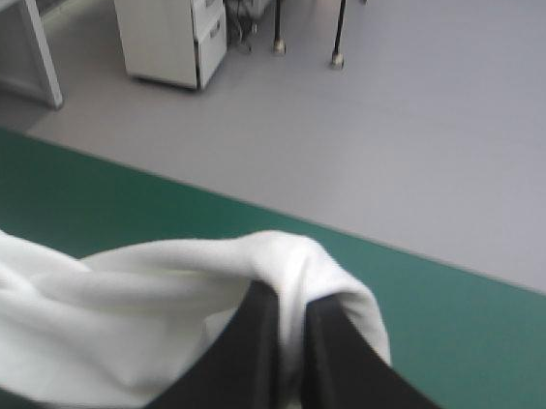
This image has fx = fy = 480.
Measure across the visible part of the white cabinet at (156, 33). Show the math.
Real size ≈ 55.0 cm
Edge pixels: (119, 33), (227, 33)
Size in the image = 227 - 119 = 108 px
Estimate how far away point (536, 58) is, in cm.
275.2
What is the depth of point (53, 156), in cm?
87.8
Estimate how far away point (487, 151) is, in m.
2.161
